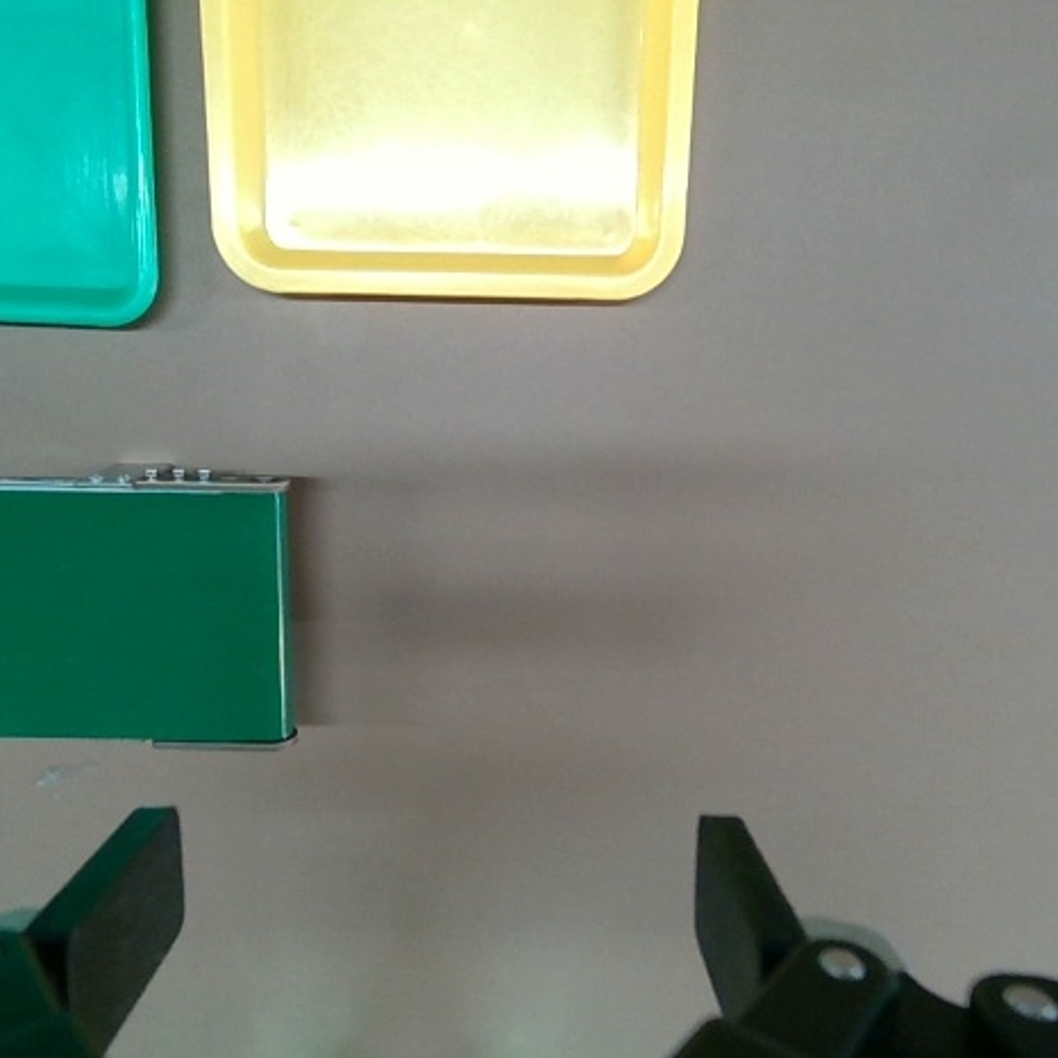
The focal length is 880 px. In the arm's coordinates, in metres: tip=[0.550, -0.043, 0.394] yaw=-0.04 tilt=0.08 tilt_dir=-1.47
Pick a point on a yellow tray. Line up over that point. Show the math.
Yellow tray: at (441, 132)
Spot straight below the gripper: (473, 487)
Offset right in the image ≈ -0.014 m
Offset up in the image ≈ 0.209 m
Image right, in the arm's axes = (cos(yaw), sin(yaw)) = (cos(-0.04), sin(-0.04)) = (0.999, -0.040)
Image up, in the arm's axes = (-sin(yaw), cos(yaw)) = (0.040, 0.999)
Move = offset right × image right + offset up × image up = -0.014 × (0.999, -0.040) + 0.209 × (0.040, 0.999) = (-0.006, 0.209) m
New position = tip + move = (0.550, -0.043) + (-0.006, 0.209) = (0.544, 0.166) m
Length of the move = √((-0.006)² + 0.209²) = 0.209 m
Lined up before moving (within 0.02 m)? 0.209 ≥ 0.02, so no
